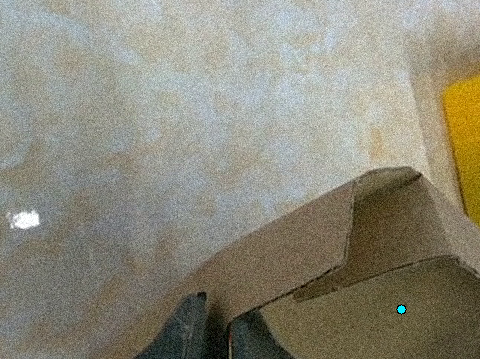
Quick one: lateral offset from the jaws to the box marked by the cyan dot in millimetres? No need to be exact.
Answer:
right: 65 millimeters
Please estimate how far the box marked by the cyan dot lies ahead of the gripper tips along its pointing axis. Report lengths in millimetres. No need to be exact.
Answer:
around 31 millimeters
